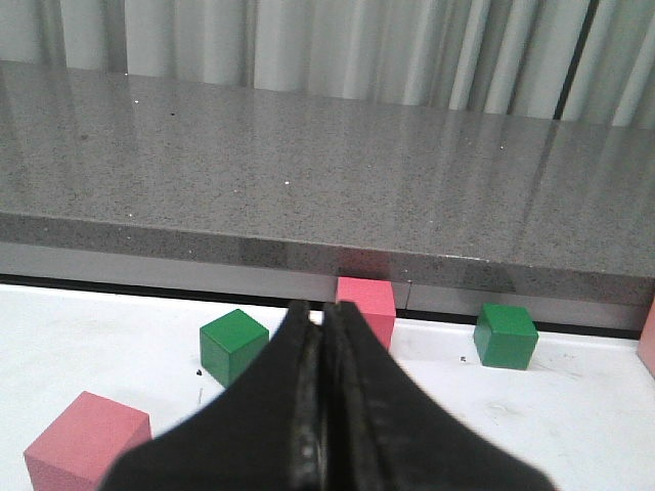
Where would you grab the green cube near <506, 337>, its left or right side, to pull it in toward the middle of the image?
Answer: Left
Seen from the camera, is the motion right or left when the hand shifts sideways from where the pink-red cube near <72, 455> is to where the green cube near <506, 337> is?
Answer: Right
